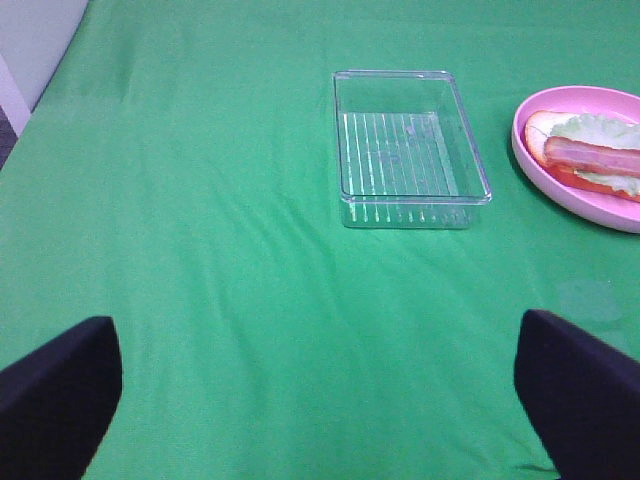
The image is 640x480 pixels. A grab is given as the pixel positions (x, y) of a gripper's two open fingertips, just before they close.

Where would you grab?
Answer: [[438, 149], [479, 145]]

